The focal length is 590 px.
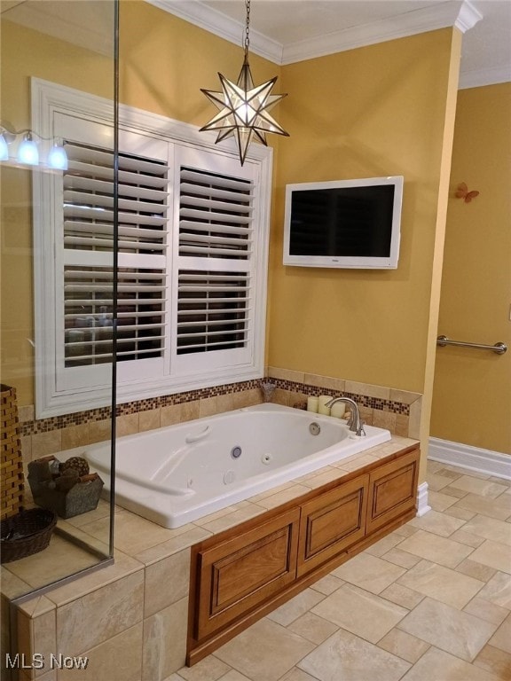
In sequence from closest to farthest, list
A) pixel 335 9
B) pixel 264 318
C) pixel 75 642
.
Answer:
pixel 75 642 < pixel 335 9 < pixel 264 318

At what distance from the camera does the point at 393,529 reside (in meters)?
3.44

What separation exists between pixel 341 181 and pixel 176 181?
1.06 meters

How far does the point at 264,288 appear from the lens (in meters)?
4.13

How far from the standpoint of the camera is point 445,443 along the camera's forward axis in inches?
183

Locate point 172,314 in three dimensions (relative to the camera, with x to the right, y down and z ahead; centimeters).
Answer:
(-48, -15, 344)

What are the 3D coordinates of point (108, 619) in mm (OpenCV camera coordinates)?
(-481, 914, 1930)

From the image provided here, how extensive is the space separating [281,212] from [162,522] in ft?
8.11

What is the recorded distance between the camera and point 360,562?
3.06 meters

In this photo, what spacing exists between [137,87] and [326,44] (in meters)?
1.37

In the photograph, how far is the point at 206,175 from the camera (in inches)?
140

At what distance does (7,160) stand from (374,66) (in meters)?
2.45

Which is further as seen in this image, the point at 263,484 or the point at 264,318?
the point at 264,318

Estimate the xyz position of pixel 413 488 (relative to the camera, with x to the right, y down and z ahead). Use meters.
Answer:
(0.97, 0.90, 3.60)

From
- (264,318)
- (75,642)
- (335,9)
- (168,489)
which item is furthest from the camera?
(264,318)

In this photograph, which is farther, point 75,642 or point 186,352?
point 186,352

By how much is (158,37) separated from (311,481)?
8.14 feet

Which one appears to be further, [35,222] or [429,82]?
[429,82]

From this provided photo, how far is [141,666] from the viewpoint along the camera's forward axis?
6.75 feet

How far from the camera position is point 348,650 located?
92.4 inches

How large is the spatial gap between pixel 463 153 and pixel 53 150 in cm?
326

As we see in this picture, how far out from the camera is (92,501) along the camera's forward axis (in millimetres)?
2186

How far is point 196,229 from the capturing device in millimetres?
3492
